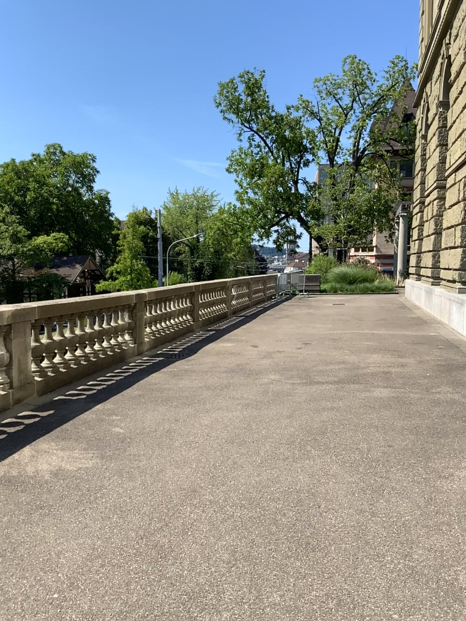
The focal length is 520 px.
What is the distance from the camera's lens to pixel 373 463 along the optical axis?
12.4ft

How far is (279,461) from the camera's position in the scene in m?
3.86

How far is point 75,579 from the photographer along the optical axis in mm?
2426

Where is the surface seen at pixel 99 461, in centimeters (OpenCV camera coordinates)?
(-100, 119, 393)

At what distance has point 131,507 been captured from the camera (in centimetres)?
317

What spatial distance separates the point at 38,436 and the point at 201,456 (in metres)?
1.70

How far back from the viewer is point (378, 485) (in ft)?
11.1

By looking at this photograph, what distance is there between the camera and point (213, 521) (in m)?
2.96

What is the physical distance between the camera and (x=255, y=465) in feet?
12.3

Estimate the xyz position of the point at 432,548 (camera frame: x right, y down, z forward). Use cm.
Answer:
(102, 125, 266)

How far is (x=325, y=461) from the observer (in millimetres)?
3842

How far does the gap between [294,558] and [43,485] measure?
1.87m

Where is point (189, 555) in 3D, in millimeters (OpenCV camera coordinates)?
(-214, 1264, 2605)

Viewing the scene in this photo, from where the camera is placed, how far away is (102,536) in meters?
2.83

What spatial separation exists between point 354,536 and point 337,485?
25.4 inches
